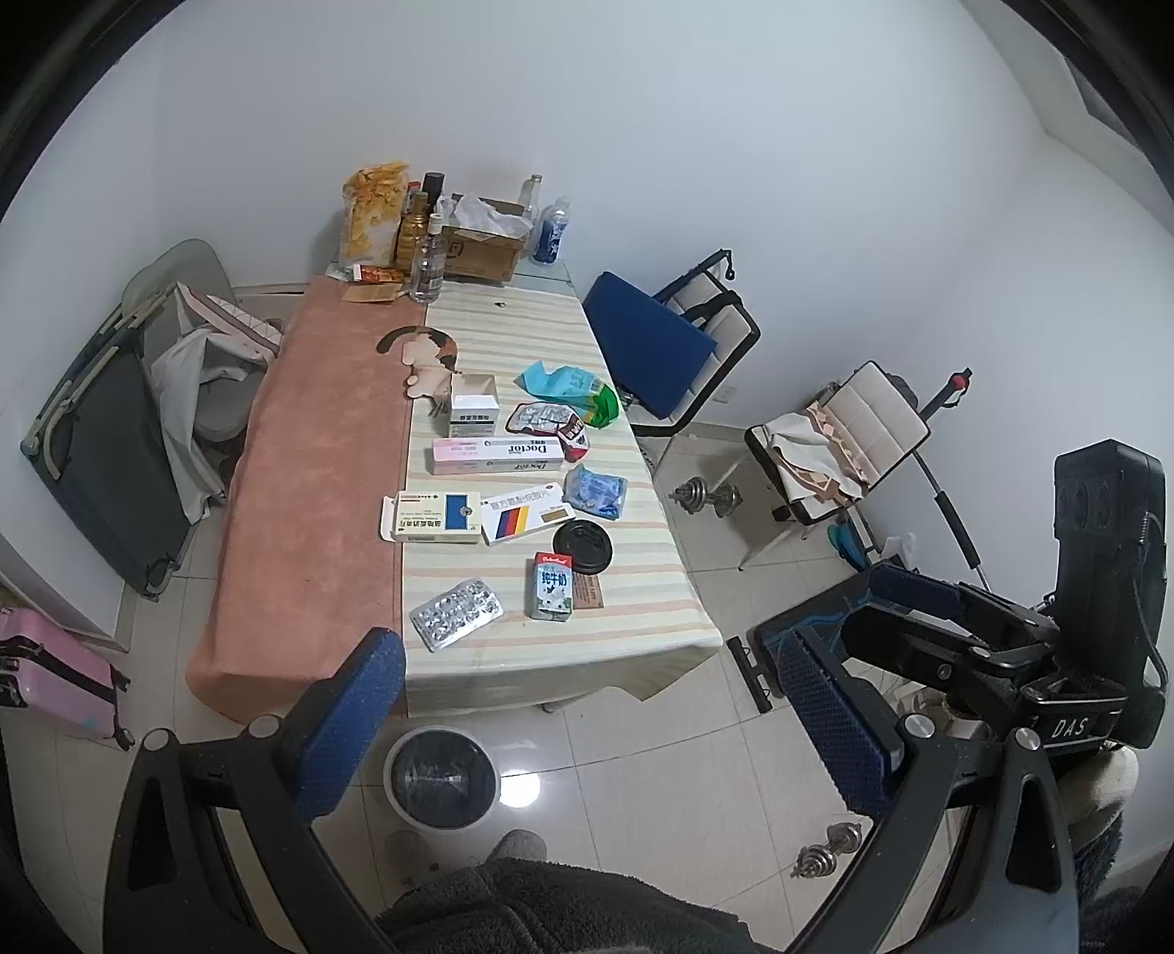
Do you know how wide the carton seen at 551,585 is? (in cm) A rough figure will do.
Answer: About 6 centimetres.
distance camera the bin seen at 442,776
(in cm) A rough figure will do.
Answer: 90 centimetres from the camera.
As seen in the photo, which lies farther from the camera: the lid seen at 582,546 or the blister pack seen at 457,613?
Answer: The lid is the farther one.
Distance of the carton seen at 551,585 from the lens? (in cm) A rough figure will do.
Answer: About 57 centimetres from the camera.
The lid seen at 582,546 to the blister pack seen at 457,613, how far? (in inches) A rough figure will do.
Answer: It's about 8 inches.
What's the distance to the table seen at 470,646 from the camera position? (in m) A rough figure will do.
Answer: It's about 0.52 metres away.
